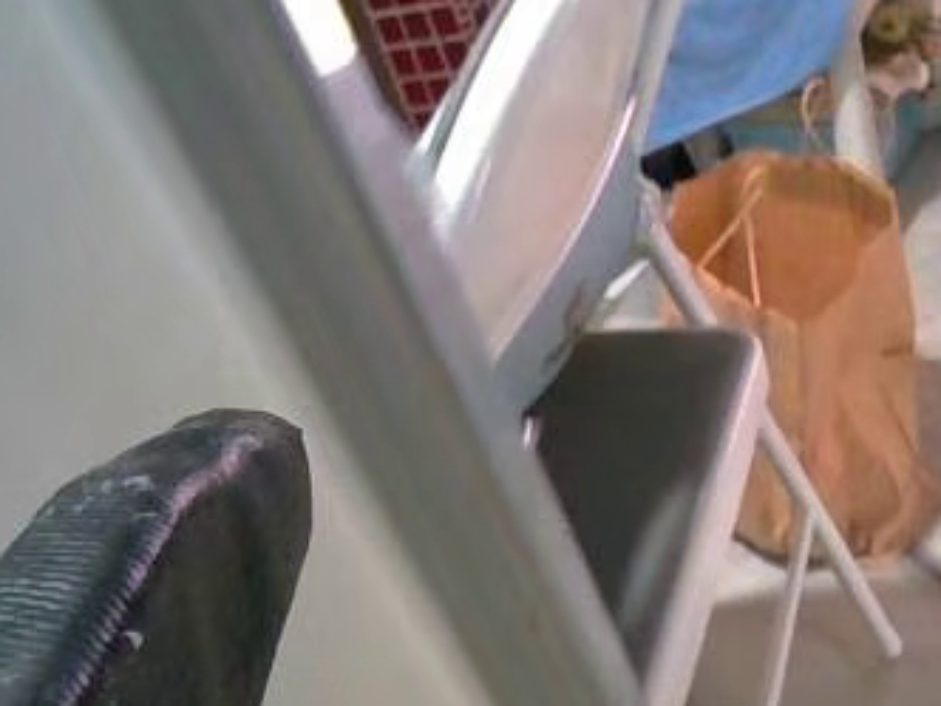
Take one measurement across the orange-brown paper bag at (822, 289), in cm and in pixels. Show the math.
Real size ≈ 38.9 cm
Opposite edges: (749, 154), (938, 500)
Size in the image = √((938 − 749)² + (500 − 154)²) = 394 px
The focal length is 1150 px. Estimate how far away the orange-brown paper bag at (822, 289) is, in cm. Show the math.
Depth = focal length × real size / size in the image = 1150 × 38.9 / 394 = 113.5 cm
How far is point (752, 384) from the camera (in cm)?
79.9
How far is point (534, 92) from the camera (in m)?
0.46
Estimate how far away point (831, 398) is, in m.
1.02
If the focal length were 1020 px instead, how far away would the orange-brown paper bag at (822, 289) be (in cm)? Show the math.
Depth = focal length × real size / size in the image = 1020 × 38.9 / 394 = 100.7 cm
